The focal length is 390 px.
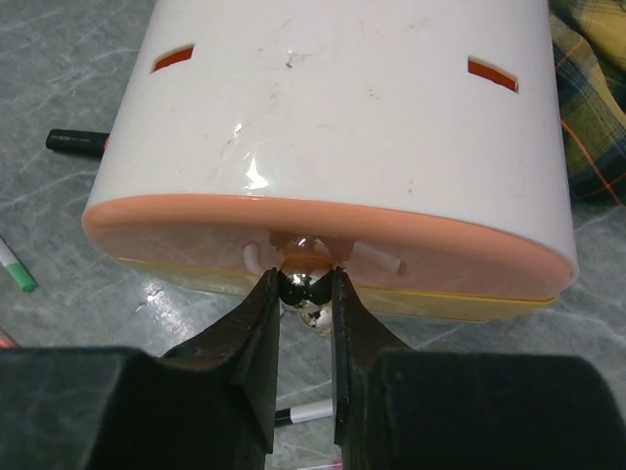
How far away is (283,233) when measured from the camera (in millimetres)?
119

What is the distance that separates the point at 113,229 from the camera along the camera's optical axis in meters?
0.14

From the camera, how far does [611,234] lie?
0.35 metres

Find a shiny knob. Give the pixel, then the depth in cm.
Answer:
(303, 282), 13.8 cm

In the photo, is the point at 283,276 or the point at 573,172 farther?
the point at 573,172

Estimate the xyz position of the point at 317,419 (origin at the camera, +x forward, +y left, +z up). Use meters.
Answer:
(0.324, 0.003, -0.158)

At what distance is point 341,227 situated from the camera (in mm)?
111

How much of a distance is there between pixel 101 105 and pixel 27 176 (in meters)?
0.11

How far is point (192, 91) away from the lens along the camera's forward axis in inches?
5.01

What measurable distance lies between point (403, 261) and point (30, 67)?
53.0cm

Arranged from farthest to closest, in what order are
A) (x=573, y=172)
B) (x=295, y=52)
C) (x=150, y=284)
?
(x=150, y=284) → (x=573, y=172) → (x=295, y=52)

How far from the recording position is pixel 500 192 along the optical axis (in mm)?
118

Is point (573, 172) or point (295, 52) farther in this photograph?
point (573, 172)

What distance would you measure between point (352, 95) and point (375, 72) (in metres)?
0.01

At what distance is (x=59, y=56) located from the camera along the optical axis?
45.2 cm

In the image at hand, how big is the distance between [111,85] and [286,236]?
1.389ft

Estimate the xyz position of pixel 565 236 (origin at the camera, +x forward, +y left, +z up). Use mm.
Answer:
(137, -88, -1)

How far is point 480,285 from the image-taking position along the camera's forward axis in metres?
0.15
